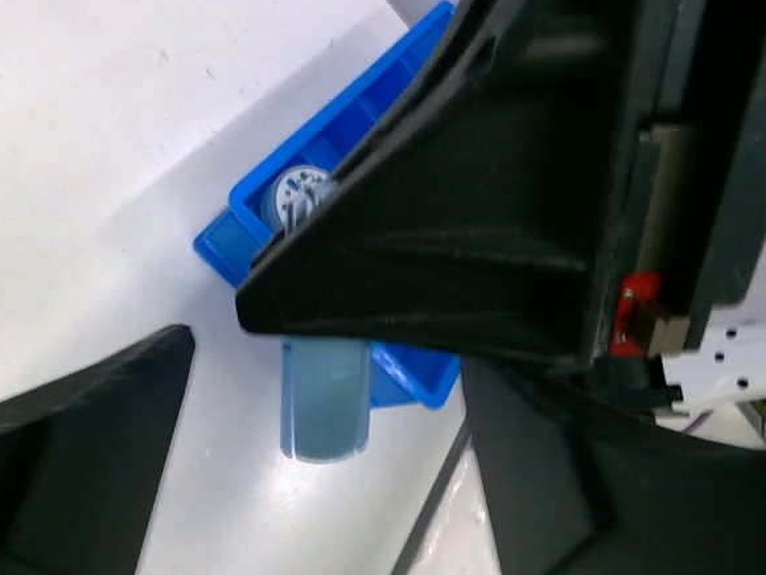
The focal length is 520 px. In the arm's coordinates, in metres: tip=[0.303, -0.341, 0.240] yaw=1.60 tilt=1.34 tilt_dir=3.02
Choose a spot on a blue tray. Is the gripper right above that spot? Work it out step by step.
Blue tray: pixel (239, 235)
Spot straight below the gripper: (322, 341)
Gap right in the picture ≈ 0.028 m (measured parallel to the ground, though from here the point appears left of the landing spot)
Gap up in the picture ≈ 0.114 m
Picture right, in the arm's axes = (cos(yaw), sin(yaw)) = (cos(1.60), sin(1.60)) = (-0.029, 1.000)
Picture up, in the arm's axes = (-sin(yaw), cos(yaw)) = (-1.000, -0.029)
Move = gap right × picture right + gap up × picture up = 0.028 × (-0.029, 1.000) + 0.114 × (-1.000, -0.029) = (-0.115, 0.025) m
New position = tip + move = (0.303, -0.341) + (-0.115, 0.025) = (0.188, -0.316) m
Distance to move = √((-0.115)² + 0.025²) = 0.118 m
Lined up (within 0.02 m)? 0.118 ≥ 0.02, so no
